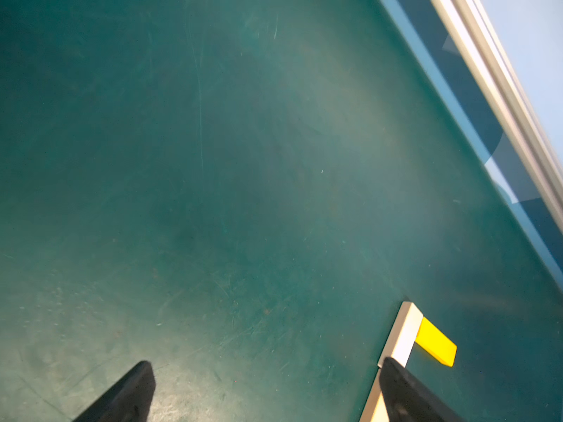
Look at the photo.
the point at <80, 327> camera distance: 15.6 centimeters.
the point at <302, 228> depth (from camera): 25.3 centimeters.
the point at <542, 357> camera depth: 50.5 centimeters.
